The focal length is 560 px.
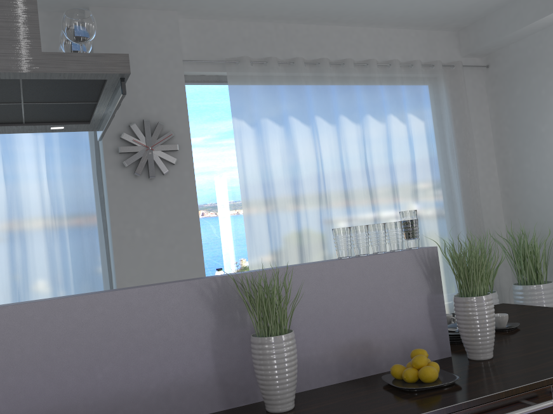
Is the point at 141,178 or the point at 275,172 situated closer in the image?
the point at 141,178

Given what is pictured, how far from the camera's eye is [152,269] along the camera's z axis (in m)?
4.68

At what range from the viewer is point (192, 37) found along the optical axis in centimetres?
517

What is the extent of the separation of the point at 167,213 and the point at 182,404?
306cm

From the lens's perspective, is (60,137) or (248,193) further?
(248,193)

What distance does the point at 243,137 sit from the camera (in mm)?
5221

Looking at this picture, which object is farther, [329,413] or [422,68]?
[422,68]

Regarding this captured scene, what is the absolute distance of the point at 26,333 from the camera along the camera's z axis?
5.50ft

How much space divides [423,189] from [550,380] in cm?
425

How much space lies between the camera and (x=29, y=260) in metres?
4.41

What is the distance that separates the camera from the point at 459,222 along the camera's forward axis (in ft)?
19.8

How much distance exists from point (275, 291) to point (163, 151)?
3238 millimetres

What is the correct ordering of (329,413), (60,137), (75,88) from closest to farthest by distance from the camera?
(329,413) < (75,88) < (60,137)

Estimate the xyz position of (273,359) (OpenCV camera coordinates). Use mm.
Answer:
(-8, 480, 1775)

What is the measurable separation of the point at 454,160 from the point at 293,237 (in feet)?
6.91

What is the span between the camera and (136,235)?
4.65 m

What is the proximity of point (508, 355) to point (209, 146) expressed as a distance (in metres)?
3.62

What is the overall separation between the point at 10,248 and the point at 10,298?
39cm

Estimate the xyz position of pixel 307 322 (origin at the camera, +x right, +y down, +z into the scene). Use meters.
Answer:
(0.11, 0.42, 2.04)

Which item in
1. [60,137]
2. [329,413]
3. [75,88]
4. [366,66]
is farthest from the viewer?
[366,66]

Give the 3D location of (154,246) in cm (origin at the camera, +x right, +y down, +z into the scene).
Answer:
(-102, 33, 470)

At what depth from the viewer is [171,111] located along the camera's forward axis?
4.87 m

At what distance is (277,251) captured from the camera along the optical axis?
17.2 ft
